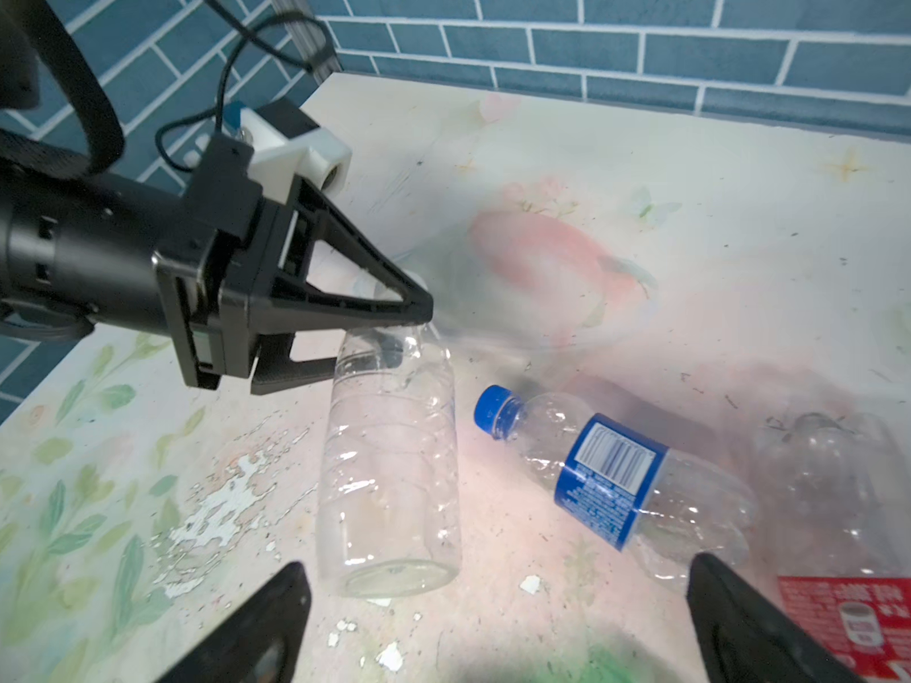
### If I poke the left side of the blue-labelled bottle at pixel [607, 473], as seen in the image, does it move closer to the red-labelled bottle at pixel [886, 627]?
Yes.

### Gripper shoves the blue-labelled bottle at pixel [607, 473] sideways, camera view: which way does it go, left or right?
Right.

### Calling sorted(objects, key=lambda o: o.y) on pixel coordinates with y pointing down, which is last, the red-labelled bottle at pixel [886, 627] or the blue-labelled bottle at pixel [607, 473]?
The red-labelled bottle.

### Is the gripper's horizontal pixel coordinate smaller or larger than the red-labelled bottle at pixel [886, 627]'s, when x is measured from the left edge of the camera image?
Smaller.

